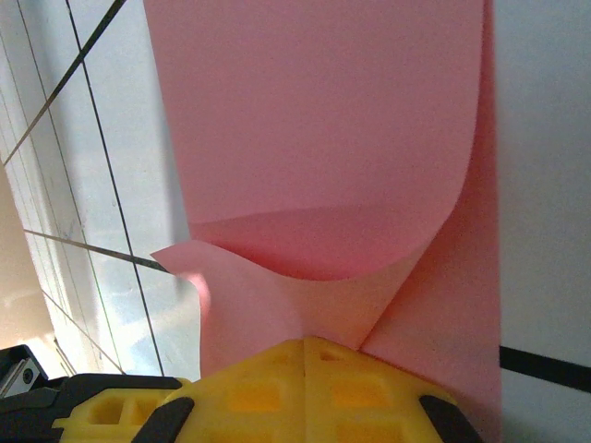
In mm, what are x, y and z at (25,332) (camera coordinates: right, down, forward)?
(-461, 183, 617)

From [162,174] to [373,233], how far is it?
0.09m

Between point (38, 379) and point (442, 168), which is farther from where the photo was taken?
point (38, 379)

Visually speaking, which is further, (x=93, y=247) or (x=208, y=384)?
(x=93, y=247)

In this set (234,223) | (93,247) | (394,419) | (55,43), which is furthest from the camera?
(93,247)

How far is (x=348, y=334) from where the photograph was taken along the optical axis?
81 mm

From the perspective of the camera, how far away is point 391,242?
0.224 feet

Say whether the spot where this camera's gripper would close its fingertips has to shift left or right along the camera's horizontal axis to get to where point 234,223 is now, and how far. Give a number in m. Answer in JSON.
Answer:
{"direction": "left", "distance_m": 0.020}

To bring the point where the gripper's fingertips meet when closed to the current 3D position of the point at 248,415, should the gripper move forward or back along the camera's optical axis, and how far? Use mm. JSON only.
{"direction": "back", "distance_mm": 34}

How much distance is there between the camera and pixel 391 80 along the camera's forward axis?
0.197 ft

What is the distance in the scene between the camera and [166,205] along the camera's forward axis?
139 mm

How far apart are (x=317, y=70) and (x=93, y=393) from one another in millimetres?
127

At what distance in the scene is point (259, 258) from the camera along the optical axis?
0.10 meters

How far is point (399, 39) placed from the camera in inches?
2.24

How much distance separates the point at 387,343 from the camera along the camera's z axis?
75 millimetres

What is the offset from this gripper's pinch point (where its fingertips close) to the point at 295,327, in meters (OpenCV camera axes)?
(-0.002, -0.008, 0.002)

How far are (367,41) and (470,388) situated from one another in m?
0.06

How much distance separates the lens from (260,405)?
72 millimetres

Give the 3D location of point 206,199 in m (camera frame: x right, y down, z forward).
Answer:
(-0.028, -0.008, 0.116)

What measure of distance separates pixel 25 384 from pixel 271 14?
6.38 inches

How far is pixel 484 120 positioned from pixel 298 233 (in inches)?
1.88

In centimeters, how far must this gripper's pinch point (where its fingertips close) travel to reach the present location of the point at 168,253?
6.6

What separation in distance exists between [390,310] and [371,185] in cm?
2.5

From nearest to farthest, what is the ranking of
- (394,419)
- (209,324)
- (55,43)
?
(394,419) → (209,324) → (55,43)

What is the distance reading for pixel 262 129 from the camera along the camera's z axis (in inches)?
3.46

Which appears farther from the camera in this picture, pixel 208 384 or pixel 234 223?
pixel 234 223

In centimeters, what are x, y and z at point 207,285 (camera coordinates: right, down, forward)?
(-3.0, 2.0, 12.4)
